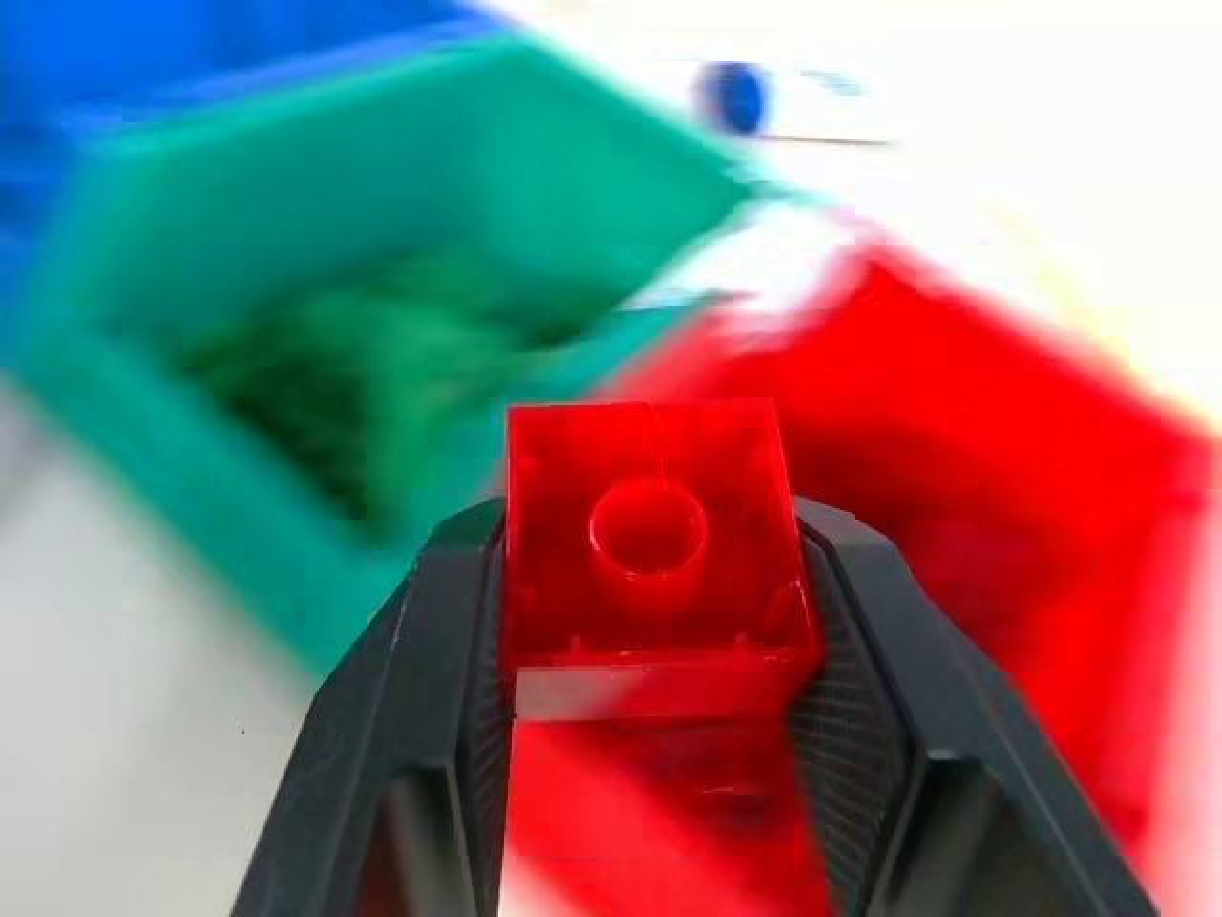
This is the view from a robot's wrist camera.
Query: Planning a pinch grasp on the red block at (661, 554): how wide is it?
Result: 3.0 cm
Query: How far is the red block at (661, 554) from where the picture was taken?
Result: 8.4 cm
